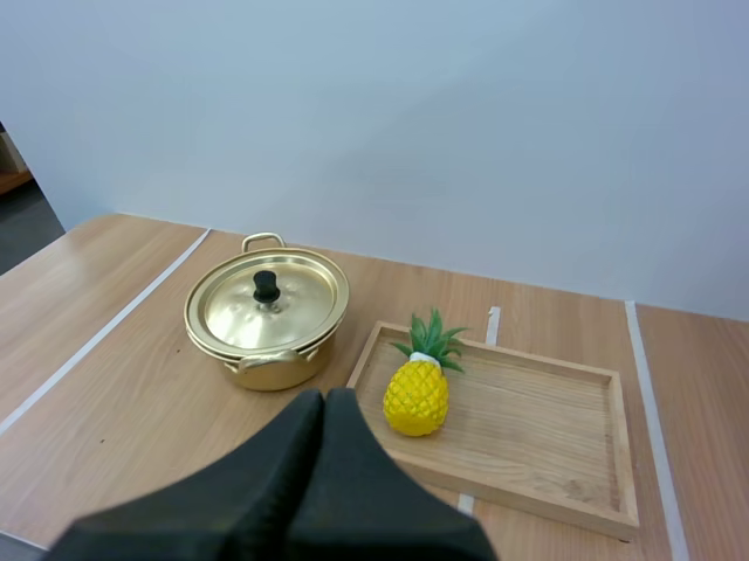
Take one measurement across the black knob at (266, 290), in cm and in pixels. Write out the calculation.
True span ≈ 3.4 cm
Edges: (266, 270), (266, 303)
Span in the image = 303 − 270 = 33 px
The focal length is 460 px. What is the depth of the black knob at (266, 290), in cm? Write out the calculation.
Depth = focal length × true span ÷ span in the image = 460 × 3.4 ÷ 33 = 47.4 cm
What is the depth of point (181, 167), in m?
0.659
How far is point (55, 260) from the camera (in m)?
0.657
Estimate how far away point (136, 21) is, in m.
0.533
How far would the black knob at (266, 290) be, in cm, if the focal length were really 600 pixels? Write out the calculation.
Depth = focal length × true span ÷ span in the image = 600 × 3.4 ÷ 33 = 61.8 cm
